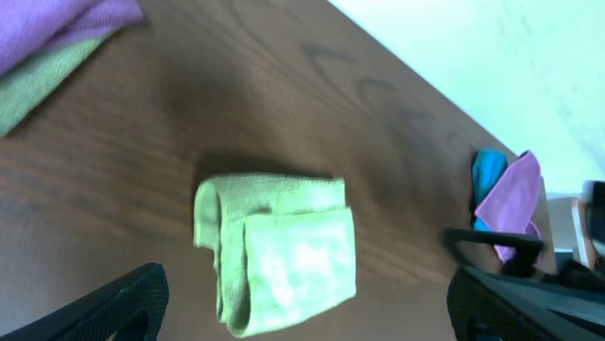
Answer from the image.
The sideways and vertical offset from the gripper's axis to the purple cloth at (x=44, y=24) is 14.3 cm to the left and 7.1 cm up.
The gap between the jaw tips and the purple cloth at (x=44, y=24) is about 19.7 cm.
